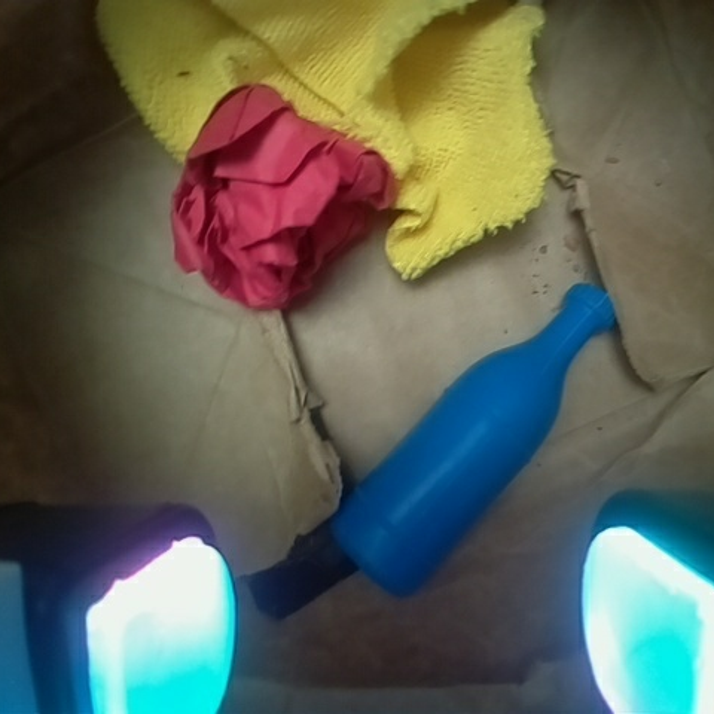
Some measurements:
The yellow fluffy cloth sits 0.142 metres from the camera.
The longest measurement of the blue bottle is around 0.112 metres.
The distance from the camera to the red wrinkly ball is 0.114 metres.
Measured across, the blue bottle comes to 0.032 metres.
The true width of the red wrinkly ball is 0.047 metres.
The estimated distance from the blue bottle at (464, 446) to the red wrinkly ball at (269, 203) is 0.084 metres.
